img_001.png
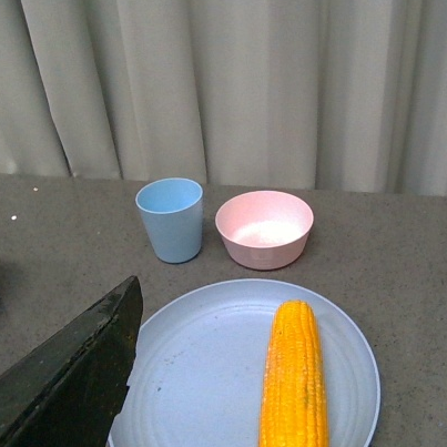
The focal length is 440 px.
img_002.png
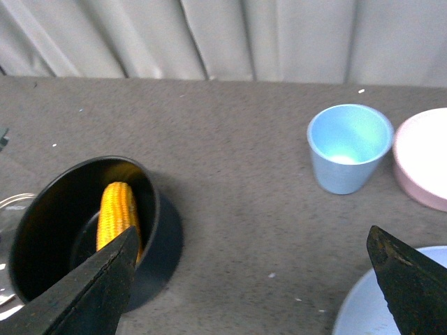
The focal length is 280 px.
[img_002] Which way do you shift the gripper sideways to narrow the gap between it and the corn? left
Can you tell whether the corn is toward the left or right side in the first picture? right
